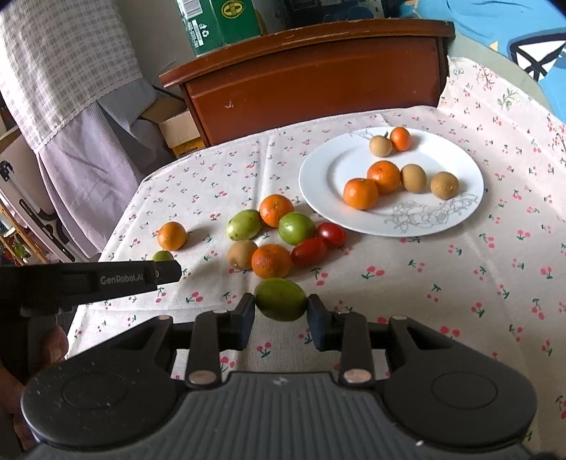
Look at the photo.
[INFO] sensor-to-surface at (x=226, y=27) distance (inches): 11
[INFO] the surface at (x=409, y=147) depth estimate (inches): 11
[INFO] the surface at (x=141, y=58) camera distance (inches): 24
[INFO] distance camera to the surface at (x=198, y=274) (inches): 9
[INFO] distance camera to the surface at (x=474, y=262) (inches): 6
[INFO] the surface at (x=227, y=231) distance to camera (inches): 10
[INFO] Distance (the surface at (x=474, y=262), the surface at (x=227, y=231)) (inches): 9
